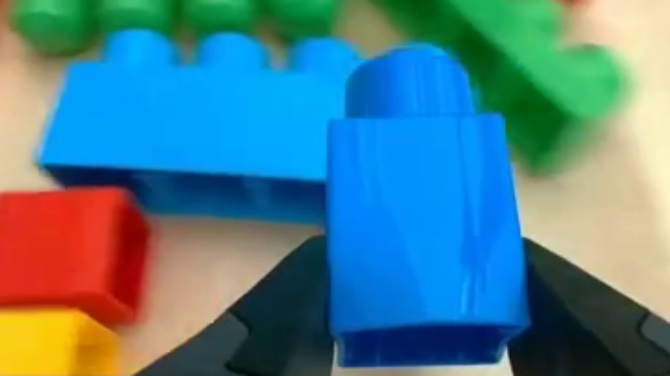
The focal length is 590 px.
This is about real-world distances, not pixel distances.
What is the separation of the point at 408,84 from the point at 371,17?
0.134 meters

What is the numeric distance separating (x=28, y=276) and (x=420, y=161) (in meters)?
0.121

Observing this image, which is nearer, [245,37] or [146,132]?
[146,132]

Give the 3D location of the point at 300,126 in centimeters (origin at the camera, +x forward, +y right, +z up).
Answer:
(18.2, -1.0, 1.9)

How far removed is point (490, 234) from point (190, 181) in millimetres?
121

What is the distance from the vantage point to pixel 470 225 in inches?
3.69

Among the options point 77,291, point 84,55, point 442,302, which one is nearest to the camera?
point 442,302

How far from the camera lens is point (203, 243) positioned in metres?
0.198

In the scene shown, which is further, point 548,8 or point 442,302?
point 548,8

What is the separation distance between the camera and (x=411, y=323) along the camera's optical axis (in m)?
0.089

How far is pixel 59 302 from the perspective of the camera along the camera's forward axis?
166 mm

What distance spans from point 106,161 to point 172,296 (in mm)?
46

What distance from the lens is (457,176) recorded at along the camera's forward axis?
9.7cm

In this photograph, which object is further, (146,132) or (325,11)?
(325,11)

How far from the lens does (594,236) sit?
0.191 m

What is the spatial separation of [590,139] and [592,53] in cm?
3.3

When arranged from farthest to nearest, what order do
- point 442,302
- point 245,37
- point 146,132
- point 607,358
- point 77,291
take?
point 245,37, point 146,132, point 77,291, point 442,302, point 607,358

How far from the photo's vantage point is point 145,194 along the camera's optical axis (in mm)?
195

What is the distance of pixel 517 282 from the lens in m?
0.090

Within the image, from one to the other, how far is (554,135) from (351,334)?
0.407ft

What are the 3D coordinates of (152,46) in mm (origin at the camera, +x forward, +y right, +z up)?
(204, -62, 48)

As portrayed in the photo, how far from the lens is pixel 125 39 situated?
204mm

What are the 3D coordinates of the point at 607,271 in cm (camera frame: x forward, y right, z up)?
(18.5, 8.6, -2.6)
